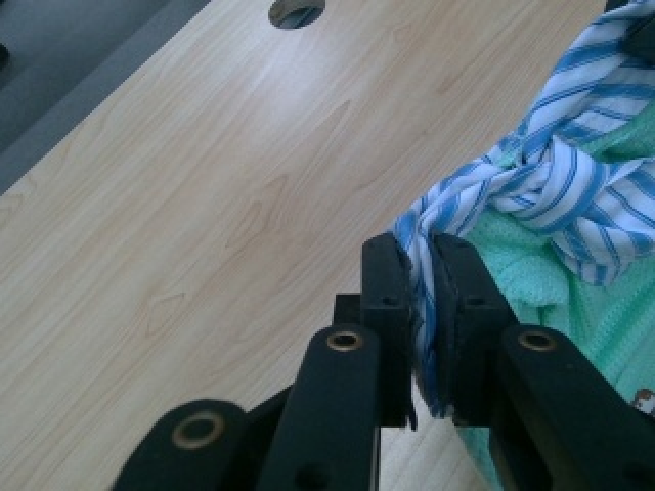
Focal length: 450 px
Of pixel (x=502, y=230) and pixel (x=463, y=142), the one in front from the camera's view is pixel (x=502, y=230).
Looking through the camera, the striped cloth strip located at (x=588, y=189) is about 9 centimeters away.
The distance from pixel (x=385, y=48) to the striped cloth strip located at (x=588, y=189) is 27 centimeters.
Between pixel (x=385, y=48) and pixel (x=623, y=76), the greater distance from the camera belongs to pixel (x=385, y=48).
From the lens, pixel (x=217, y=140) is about 33 centimeters away.
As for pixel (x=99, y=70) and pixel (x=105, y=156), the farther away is pixel (x=99, y=70).
